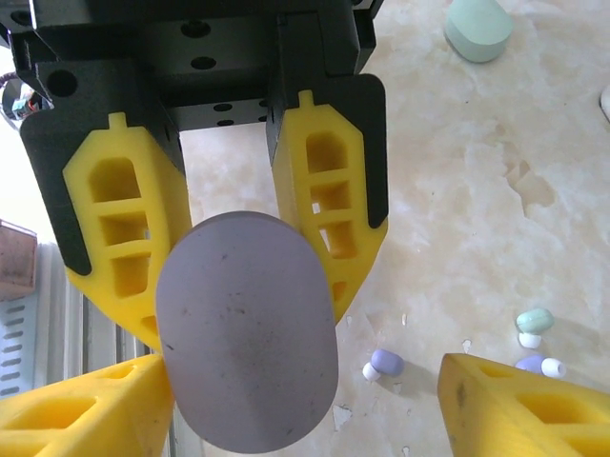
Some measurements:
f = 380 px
The z-distance from the camera to the pale green case @ (476, 27) is thirty centimetres.
Along the camera's viewing axis, the point at (459, 255) is twenty-seven centimetres out.
The picture puts the point at (254, 316) at a depth of eight centimetres.
